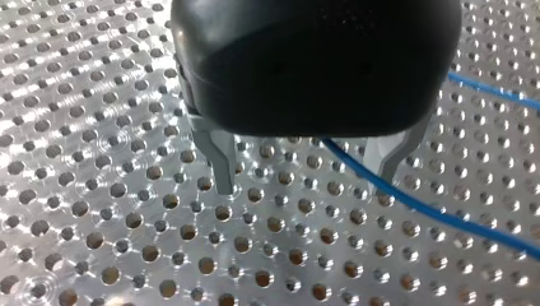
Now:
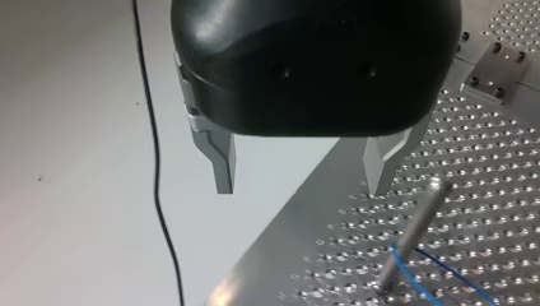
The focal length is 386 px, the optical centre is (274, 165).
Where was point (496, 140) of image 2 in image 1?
out of view
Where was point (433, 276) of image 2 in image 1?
out of view
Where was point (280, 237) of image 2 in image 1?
out of view
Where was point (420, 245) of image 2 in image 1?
out of view
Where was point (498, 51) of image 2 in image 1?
out of view
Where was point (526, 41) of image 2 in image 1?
out of view
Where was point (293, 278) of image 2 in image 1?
out of view
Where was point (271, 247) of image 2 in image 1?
out of view
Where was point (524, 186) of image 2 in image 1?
out of view
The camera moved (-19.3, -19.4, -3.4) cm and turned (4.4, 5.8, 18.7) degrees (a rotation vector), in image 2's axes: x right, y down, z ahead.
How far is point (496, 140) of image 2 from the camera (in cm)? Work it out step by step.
In image 1: out of view, so can't triangulate
Depth ≈ 41.9 cm
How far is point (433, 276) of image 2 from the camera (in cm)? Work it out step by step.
In image 1: out of view, so can't triangulate
Depth ≈ 33.6 cm
